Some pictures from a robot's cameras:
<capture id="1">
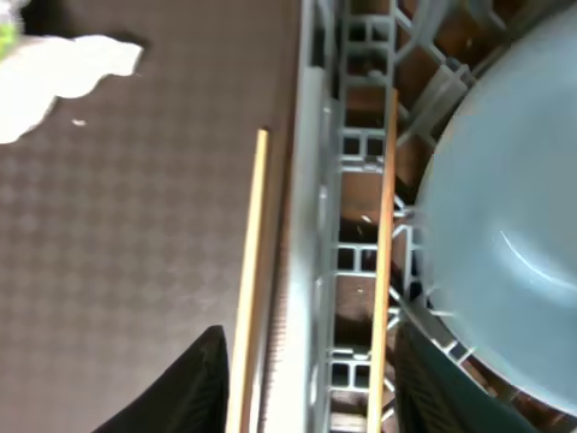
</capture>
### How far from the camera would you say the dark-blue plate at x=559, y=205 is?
21.3 cm.

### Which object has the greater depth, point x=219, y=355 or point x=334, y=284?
Point x=334, y=284.

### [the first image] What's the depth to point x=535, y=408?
21.9 cm.

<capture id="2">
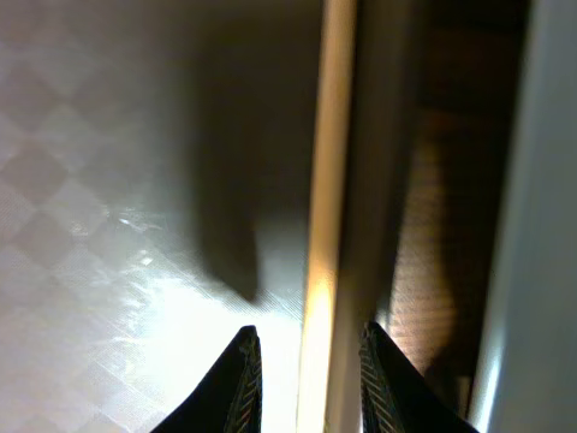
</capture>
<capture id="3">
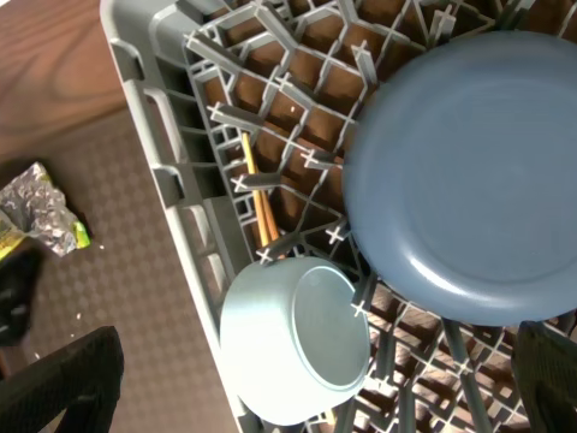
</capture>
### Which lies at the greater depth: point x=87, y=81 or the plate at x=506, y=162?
Point x=87, y=81.

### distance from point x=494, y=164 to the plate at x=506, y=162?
0.7 cm.

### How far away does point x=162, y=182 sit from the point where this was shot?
28.6 cm.

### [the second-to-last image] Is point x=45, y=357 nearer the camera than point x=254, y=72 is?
No.

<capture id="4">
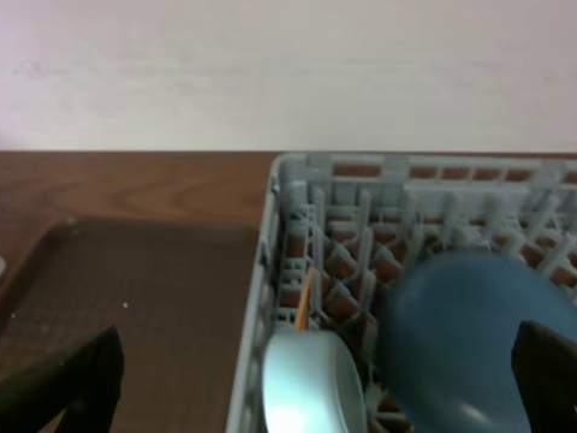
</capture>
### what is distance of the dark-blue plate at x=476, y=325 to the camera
32.4 cm.

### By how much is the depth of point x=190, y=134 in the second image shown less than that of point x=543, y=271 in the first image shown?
11.4 cm.

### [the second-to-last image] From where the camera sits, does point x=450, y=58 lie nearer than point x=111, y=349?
No.

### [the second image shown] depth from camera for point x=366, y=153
10.1 cm.

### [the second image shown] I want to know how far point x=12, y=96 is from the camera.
9.5 cm.

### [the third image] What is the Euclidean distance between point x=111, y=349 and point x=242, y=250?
25.4 cm.

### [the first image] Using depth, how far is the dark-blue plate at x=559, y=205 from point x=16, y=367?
35.4 cm.

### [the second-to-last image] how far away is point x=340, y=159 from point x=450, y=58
12.9 cm.

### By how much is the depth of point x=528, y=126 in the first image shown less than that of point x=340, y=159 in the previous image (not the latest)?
12.9 cm.

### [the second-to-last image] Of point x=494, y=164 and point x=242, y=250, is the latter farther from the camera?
Yes.

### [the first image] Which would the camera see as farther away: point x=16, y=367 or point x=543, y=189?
Point x=16, y=367.

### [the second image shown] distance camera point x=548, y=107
9.6 cm.

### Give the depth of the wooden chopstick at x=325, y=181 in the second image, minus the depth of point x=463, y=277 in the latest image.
-25.2 cm.

